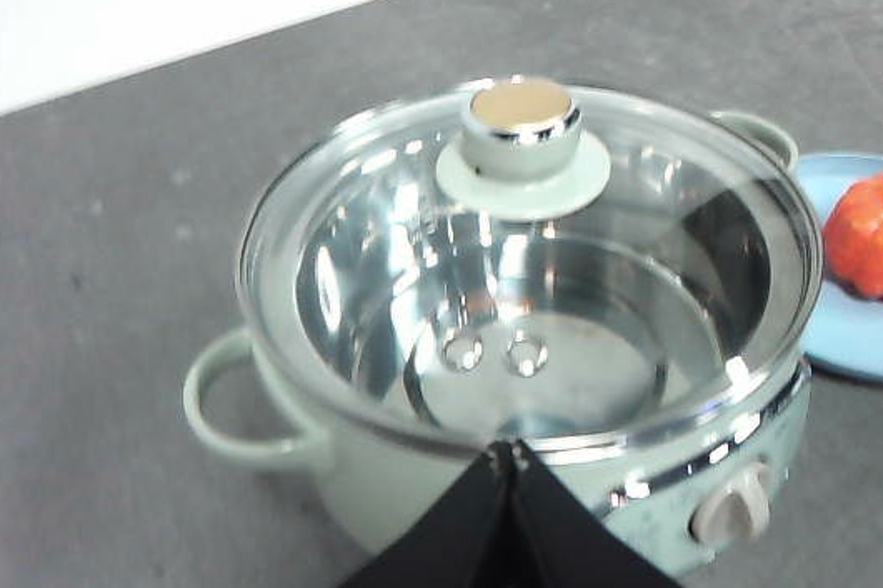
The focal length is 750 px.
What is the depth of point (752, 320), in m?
0.289
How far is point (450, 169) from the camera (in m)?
0.294
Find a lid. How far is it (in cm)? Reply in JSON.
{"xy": [563, 269], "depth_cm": 39.5}
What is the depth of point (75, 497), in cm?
40.7
